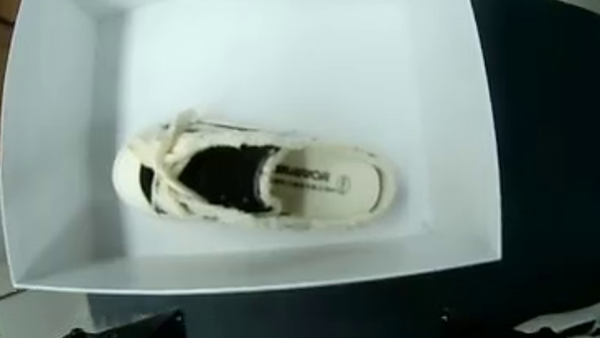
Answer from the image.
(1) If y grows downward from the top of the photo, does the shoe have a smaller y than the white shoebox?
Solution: no
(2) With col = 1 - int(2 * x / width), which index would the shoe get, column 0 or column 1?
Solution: column 1
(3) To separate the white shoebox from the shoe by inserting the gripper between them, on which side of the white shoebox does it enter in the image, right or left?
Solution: left
